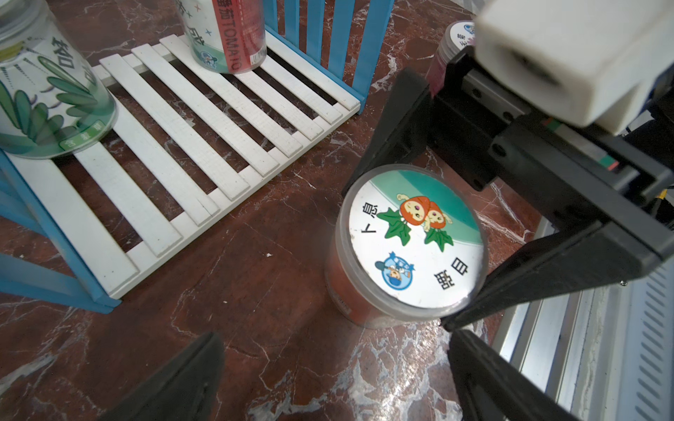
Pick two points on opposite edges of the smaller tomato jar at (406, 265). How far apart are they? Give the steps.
Actual size: about 8.2 cm
Endpoints: (390, 165), (415, 321)
Size in the image = sqrt((415 - 390)^2 + (321 - 165)^2) = 158 px
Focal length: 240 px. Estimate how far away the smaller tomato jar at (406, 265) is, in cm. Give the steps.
Distance from the camera = focal length * actual size / size in the image = 240 * 8.2 / 158 = 12.5 cm
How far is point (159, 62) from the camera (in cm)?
25.2
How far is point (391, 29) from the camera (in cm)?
39.4
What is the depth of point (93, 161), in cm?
19.0
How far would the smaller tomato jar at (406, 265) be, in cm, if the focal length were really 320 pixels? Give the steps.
Distance from the camera = focal length * actual size / size in the image = 320 * 8.2 / 158 = 16.6 cm
